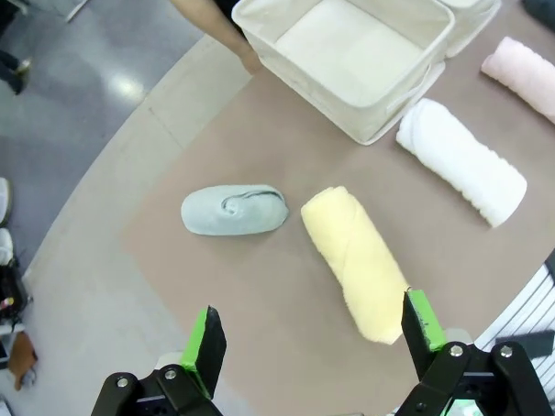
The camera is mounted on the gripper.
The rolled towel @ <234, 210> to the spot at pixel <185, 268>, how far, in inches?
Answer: It's about 11.1 inches.
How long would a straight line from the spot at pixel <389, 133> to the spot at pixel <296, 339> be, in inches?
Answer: Around 14.5 inches.
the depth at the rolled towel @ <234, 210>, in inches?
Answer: Somewhere near 13.9 inches.
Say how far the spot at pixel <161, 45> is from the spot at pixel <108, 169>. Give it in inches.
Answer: Around 32.6 inches, point to point.
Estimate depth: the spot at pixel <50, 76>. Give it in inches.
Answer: Roughly 85.0 inches from the viewpoint.
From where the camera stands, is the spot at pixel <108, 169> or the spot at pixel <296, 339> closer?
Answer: The spot at pixel <296, 339>, I think.
